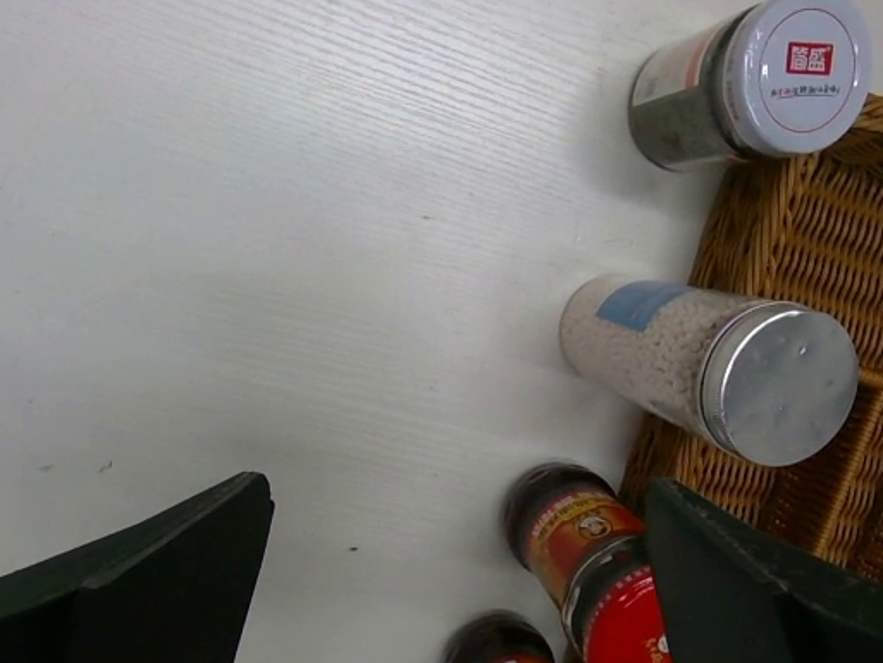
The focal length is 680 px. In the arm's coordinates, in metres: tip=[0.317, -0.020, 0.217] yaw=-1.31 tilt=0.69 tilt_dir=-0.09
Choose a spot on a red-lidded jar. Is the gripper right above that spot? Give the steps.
Red-lidded jar: pixel (572, 534)
Going straight down, the gripper lands at: (357, 356)
Offset right in the image ~ 0.087 m
Offset up in the image ~ -0.076 m
Image right, in the arm's axes = (cos(yaw), sin(yaw)) = (cos(-1.31), sin(-1.31)) = (0.258, -0.966)
Image up, in the arm's axes = (-sin(yaw), cos(yaw)) = (0.966, 0.258)
Move = offset right * image right + offset up * image up = 0.087 * (0.258, -0.966) + (-0.076) * (0.966, 0.258) = (-0.051, -0.104) m
New position = tip + move = (0.317, -0.020) + (-0.051, -0.104) = (0.266, -0.124) m
Distance to move = sqrt((-0.051)**2 + (-0.104)**2) = 0.116 m
Lined up (within 0.02 m)? 0.116 >= 0.02, so no
